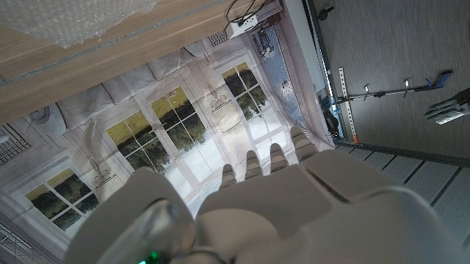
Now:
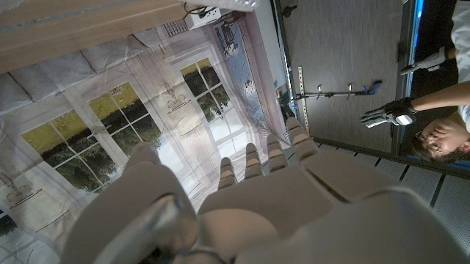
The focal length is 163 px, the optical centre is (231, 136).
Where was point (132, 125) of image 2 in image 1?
[182, 122]
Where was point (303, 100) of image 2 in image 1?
[347, 103]
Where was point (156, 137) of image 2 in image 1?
[202, 133]
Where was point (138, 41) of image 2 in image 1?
[188, 52]
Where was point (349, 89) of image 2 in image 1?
[406, 86]
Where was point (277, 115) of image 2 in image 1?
[318, 115]
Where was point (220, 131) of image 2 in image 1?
[258, 130]
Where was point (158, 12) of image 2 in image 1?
[205, 24]
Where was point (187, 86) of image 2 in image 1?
[228, 87]
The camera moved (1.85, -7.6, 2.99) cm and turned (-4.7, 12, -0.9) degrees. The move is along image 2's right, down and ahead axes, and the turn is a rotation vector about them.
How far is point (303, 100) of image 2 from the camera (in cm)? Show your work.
Same point in image 1: (347, 103)
Lens distortion: small
Without the rotation = (347, 103) rotated by (4.7, -12, 0.9) degrees = (304, 95)
Shift in y = 95 − 100 = -5 px, too small to triangulate
Depth by eye ≈ 201.1 cm
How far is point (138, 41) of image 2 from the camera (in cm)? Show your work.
Same point in image 1: (188, 52)
Lens distortion: small, but non-square pixels can throw off triangulation
Depth by eye ≈ 61.5 cm
